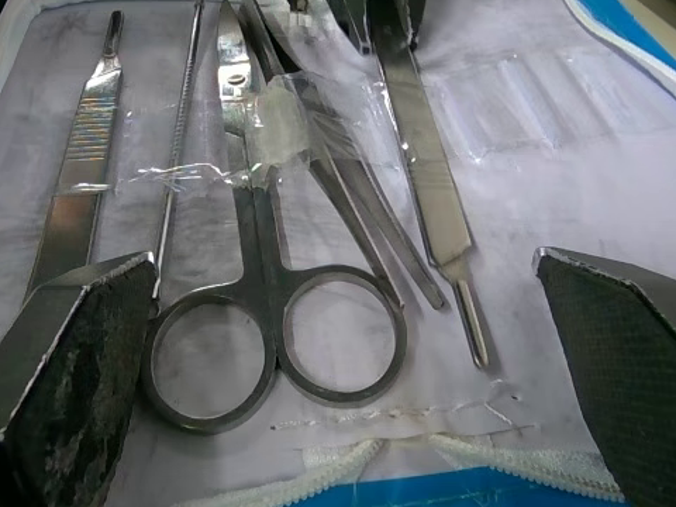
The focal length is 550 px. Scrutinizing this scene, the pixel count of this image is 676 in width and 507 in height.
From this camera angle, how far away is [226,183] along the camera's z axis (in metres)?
0.12

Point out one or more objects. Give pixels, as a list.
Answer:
- ring-handled silvery scissors (264, 255)

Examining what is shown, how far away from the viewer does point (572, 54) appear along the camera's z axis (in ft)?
0.50

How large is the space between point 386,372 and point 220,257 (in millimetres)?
39

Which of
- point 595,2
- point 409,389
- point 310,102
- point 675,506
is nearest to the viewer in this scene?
point 675,506

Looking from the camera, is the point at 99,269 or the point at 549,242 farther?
the point at 549,242

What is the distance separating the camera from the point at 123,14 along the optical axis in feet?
0.53

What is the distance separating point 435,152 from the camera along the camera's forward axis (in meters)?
0.13

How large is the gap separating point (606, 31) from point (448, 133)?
0.224 ft

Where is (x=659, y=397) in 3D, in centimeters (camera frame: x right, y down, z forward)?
(3.9, 1.7, 7.0)

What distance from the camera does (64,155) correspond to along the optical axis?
4.92 inches

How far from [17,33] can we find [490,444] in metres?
0.16

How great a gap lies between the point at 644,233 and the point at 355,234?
0.188 feet

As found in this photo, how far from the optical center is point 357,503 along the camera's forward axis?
83mm

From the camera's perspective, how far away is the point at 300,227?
0.372ft

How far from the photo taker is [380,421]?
9.0 centimetres

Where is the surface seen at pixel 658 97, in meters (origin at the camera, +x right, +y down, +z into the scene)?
(0.080, -0.039, 0.141)

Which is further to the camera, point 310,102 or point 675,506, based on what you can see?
point 310,102
